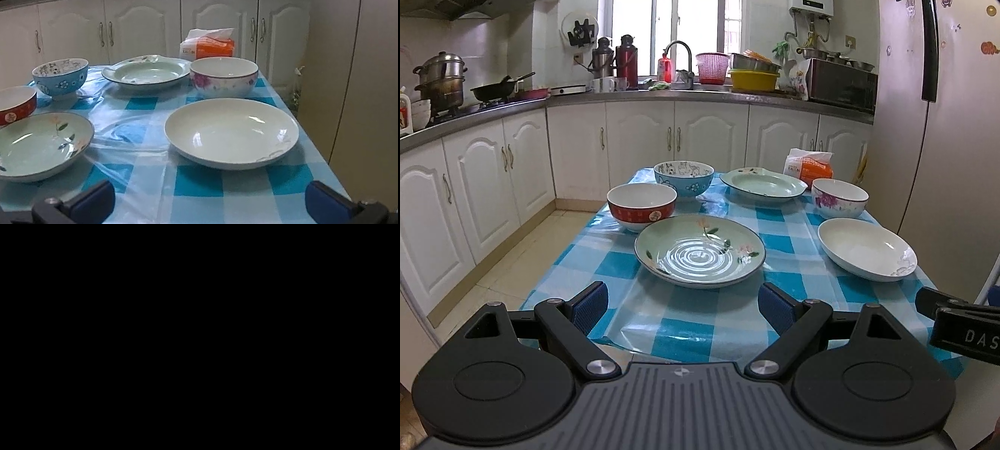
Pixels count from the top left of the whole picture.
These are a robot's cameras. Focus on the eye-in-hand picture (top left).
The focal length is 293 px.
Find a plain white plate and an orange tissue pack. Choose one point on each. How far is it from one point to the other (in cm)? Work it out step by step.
Plain white plate: pixel (231, 132), depth ≈ 37.3 cm
Orange tissue pack: pixel (208, 45), depth ≈ 61.9 cm
Difference in the image plane ≈ 17.7 cm
Depth difference = 61.9 - 37.3 = 24.6 cm
Distance = √(difference in the image plane² + depth difference²) = √(17.7² + 24.6²) = 30.3 cm
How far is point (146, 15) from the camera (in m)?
1.319
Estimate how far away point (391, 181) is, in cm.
58.6
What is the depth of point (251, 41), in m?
1.431
